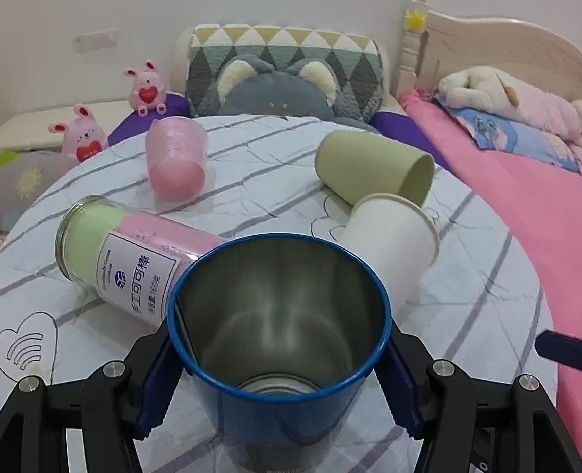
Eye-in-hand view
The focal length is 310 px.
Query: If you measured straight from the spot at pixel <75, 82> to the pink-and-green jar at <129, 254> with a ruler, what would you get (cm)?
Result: 143.2 cm
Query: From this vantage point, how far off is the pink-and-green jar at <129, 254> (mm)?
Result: 153 mm
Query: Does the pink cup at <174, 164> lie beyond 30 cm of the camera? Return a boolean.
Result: False
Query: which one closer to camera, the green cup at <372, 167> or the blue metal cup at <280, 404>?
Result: The blue metal cup
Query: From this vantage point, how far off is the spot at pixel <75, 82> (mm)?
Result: 1043 mm
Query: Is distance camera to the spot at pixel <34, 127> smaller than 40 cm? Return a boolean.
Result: False
